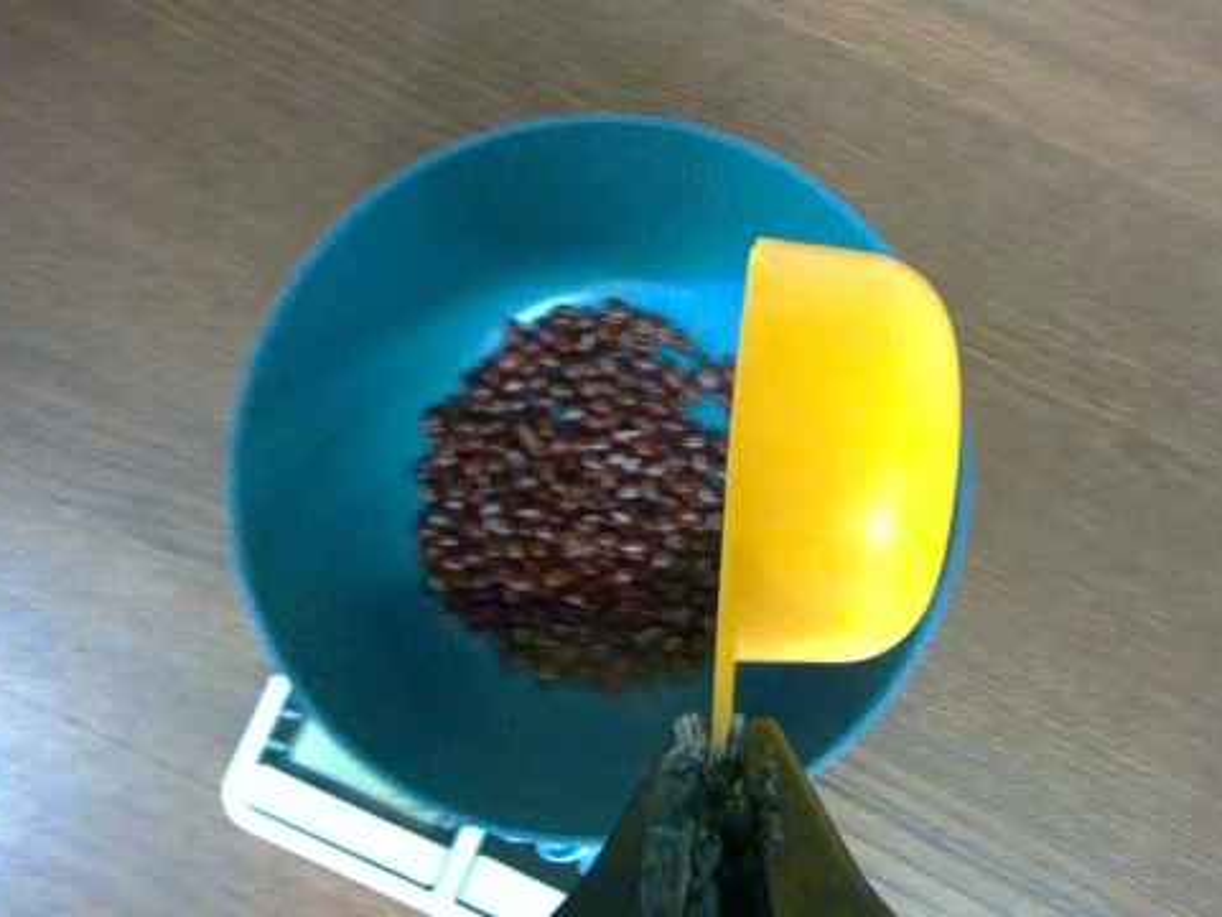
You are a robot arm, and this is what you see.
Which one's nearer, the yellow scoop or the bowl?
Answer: The yellow scoop.
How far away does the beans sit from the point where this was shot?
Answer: 0.243 meters.
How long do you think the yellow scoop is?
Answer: 0.053 meters.
